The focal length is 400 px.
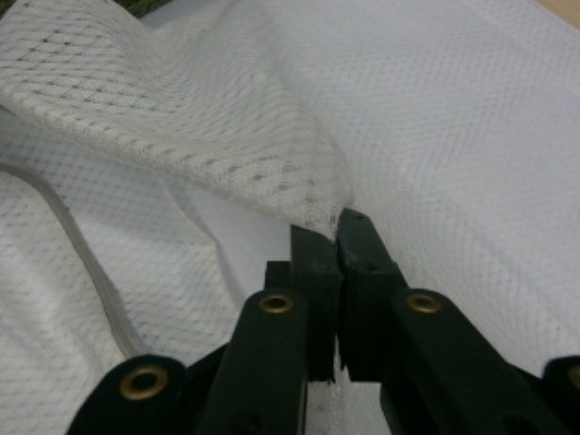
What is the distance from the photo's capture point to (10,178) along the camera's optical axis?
0.218m

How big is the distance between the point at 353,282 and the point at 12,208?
212 mm

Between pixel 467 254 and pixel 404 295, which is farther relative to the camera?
pixel 467 254

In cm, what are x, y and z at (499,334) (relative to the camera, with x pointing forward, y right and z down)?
(20.5, 10.7, 6.0)

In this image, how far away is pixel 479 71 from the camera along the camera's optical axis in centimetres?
26.9

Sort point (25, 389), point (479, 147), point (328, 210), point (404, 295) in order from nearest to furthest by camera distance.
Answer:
point (404, 295)
point (328, 210)
point (25, 389)
point (479, 147)

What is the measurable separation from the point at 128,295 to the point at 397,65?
0.219 m

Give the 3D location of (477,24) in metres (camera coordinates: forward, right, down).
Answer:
(0.285, 0.134, -0.138)

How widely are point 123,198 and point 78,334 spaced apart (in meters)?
0.072

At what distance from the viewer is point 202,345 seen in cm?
20.0

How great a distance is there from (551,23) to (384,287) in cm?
30.4

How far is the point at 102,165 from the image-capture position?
217 mm

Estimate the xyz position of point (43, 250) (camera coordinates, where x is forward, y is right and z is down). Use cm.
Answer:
(21.2, -13.1, 1.8)

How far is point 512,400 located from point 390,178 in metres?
0.194

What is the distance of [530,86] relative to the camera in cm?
26.5

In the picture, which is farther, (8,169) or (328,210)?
(8,169)

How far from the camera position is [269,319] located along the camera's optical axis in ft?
0.228

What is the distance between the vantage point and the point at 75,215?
0.221 metres

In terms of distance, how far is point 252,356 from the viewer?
2.38 inches

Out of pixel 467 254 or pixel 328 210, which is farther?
pixel 467 254

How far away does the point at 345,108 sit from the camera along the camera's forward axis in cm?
25.3

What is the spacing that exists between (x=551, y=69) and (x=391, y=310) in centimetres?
27.8

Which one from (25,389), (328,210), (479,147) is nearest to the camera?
(328,210)
